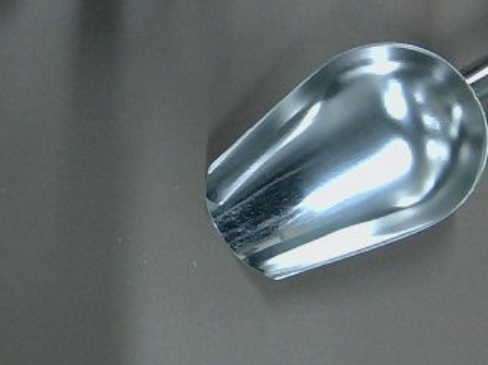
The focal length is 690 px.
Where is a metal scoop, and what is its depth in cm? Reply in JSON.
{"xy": [371, 151], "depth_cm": 36.7}
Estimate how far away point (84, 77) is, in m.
0.398
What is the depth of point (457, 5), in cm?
39.3
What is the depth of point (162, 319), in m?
0.384
